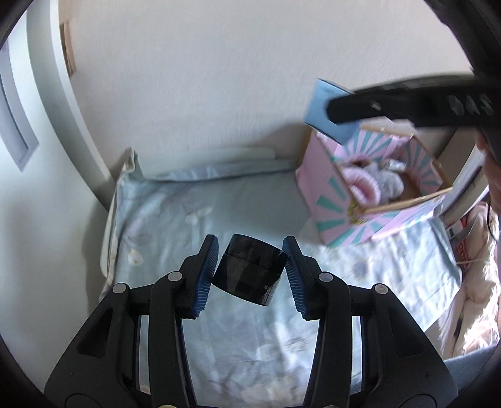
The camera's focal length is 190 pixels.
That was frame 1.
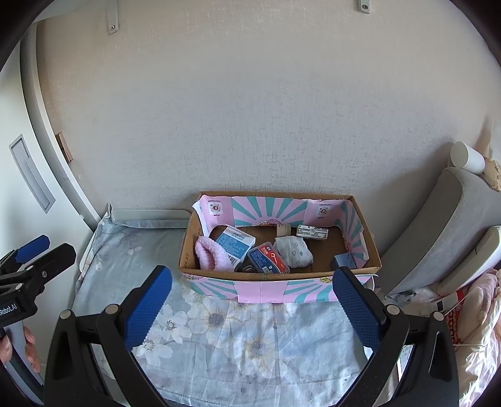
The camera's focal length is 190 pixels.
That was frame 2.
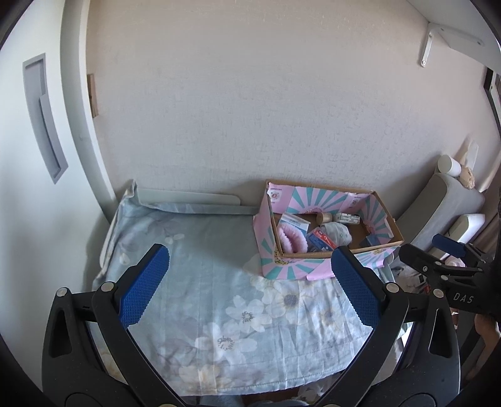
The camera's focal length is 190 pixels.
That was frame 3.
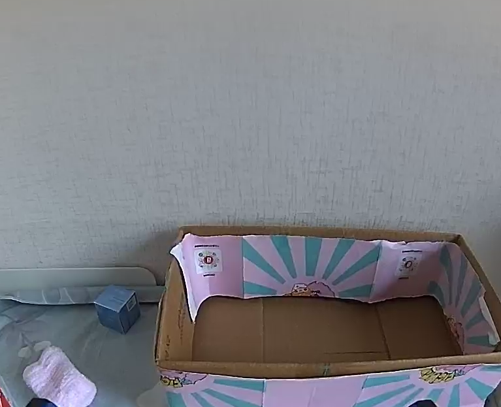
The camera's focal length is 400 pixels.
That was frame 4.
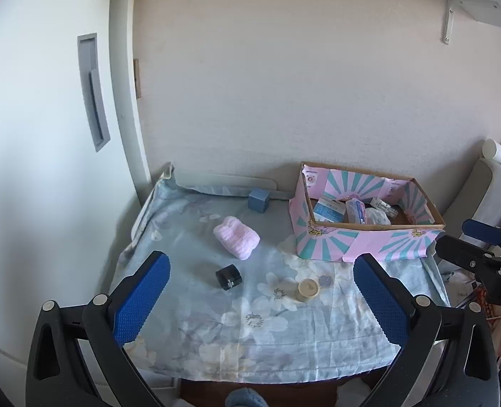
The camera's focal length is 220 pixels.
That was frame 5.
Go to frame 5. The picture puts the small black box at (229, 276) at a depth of 34.8 centimeters.
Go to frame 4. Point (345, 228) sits 44.4 centimeters from the camera.
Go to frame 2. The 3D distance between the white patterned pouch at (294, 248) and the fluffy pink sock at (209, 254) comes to 15.5 centimeters.
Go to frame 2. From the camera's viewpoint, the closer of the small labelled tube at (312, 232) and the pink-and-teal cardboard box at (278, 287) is the pink-and-teal cardboard box.
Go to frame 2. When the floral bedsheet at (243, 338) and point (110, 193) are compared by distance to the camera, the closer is the floral bedsheet at (243, 338).
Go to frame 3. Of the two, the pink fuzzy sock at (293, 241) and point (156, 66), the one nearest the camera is point (156, 66).
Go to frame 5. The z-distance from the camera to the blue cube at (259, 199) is 47.8 centimeters.
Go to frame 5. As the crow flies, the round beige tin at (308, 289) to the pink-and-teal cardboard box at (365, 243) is 14.3 centimeters.
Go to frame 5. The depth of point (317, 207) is 46.4 centimeters.
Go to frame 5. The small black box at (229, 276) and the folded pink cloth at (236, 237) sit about 7.4 centimeters from each other.
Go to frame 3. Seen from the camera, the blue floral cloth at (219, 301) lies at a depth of 32.3 centimeters.
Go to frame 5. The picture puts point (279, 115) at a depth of 40.7 centimeters.
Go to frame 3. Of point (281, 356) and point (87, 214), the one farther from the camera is point (87, 214).
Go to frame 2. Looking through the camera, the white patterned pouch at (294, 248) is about 34.5 centimeters away.
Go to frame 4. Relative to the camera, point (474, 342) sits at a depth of 35.9 centimeters.
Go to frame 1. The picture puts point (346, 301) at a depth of 6.1 centimeters.
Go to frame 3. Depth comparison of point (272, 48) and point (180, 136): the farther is point (180, 136).
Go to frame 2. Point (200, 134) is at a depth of 29.5 centimeters.
